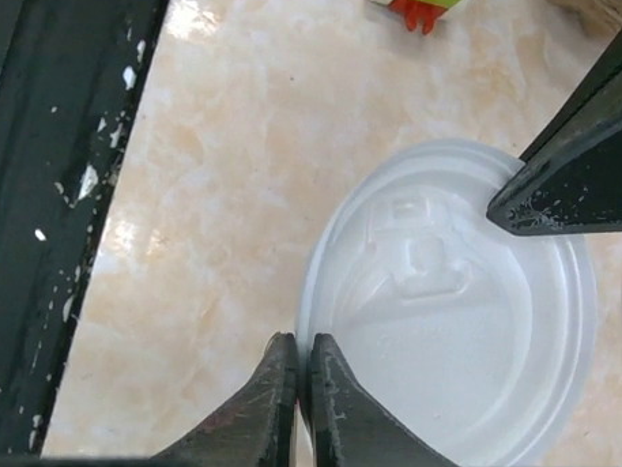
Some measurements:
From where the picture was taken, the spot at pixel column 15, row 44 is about 30.1 cm away.
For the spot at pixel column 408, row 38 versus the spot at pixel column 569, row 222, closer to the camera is the spot at pixel column 569, row 222.
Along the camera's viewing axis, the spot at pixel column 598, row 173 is 14.1 cm out.
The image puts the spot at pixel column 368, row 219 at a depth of 15.4 cm.
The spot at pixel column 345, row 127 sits 36.7 cm from the camera.
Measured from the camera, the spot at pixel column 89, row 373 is 30.5 cm away.
